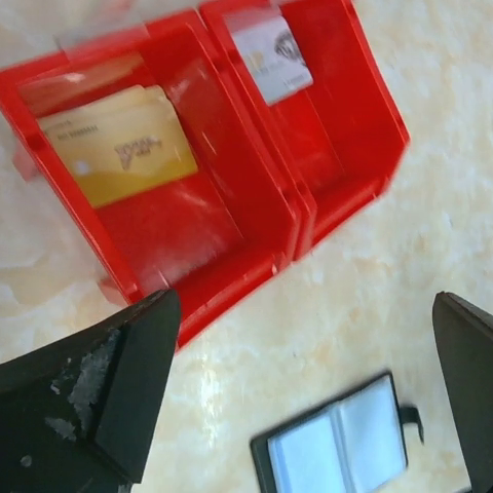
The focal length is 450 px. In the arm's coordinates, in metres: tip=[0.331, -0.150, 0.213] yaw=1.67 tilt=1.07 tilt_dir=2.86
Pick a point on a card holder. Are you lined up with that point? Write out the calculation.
Card holder: pixel (333, 452)
Spot straight below the gripper: (147, 293)
Error right in the picture ≈ 0.162 m
Error up in the picture ≈ -0.140 m
Picture right, in the arm's axes = (cos(yaw), sin(yaw)) = (cos(1.67), sin(1.67)) = (-0.099, 0.995)
Picture up, in the arm's axes = (-sin(yaw), cos(yaw)) = (-0.995, -0.099)
Move = error right × picture right + error up × picture up = 0.162 × (-0.099, 0.995) + (-0.140) × (-0.995, -0.099) = (0.123, 0.175) m
Target = tip + move = (0.331, -0.150) + (0.123, 0.175) = (0.454, 0.025) m
Distance to move = √(0.123² + 0.175²) = 0.214 m
Lined up (within 0.02 m)? 0.214 ≥ 0.02, so no
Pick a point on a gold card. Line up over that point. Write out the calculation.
Gold card: pixel (121, 149)
Spot straight below the gripper: (147, 293)
Error right in the picture ≈ -0.023 m
Error up in the picture ≈ 0.098 m
Picture right, in the arm's axes = (cos(yaw), sin(yaw)) = (cos(1.67), sin(1.67)) = (-0.099, 0.995)
Picture up, in the arm's axes = (-sin(yaw), cos(yaw)) = (-0.995, -0.099)
Move = error right × picture right + error up × picture up = -0.023 × (-0.099, 0.995) + 0.098 × (-0.995, -0.099) = (-0.095, -0.033) m
Target = tip + move = (0.331, -0.150) + (-0.095, -0.033) = (0.236, -0.183) m
Distance to move = √((-0.095)² + (-0.033)²) = 0.101 m
Lined up already (within 0.02 m)? 0.101 ≥ 0.02, so no
